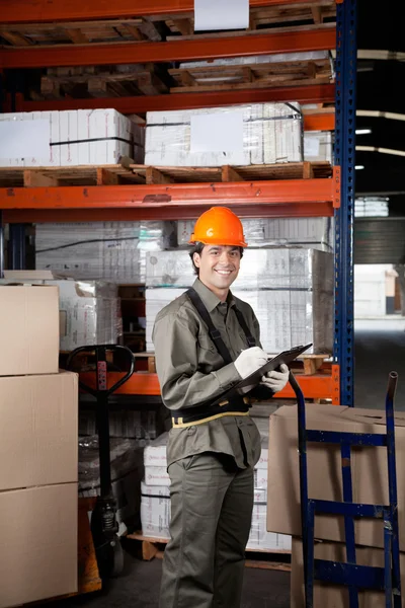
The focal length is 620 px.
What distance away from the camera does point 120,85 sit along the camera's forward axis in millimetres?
5930

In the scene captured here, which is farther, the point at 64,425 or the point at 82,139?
the point at 82,139

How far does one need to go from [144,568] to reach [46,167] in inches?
124

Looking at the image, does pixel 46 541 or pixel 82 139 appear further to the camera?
pixel 82 139

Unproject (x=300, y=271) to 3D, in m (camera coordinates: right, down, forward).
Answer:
(0.71, -0.24, 4.52)

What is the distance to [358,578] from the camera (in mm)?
3008

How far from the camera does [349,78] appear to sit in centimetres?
452

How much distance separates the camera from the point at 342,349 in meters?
4.48

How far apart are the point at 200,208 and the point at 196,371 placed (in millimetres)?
2808

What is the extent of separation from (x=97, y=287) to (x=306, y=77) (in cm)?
267

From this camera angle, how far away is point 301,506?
10.1 ft

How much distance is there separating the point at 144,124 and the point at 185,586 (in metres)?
4.50

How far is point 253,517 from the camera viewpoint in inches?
182

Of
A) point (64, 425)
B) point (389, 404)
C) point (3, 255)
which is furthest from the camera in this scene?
point (3, 255)

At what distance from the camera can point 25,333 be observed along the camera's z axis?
151 inches

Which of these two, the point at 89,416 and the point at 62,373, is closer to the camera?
the point at 62,373

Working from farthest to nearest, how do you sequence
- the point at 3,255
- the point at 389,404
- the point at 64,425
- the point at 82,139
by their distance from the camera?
1. the point at 3,255
2. the point at 82,139
3. the point at 64,425
4. the point at 389,404

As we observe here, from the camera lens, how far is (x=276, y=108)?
4598mm

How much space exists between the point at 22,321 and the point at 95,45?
2.83 metres

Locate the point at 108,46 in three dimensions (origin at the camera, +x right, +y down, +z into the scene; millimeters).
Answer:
(-811, -2231, 5379)

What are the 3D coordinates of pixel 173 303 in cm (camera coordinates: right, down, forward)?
(-15, 0, 315)

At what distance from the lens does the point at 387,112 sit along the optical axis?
1891cm

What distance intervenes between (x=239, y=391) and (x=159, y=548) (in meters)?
2.54
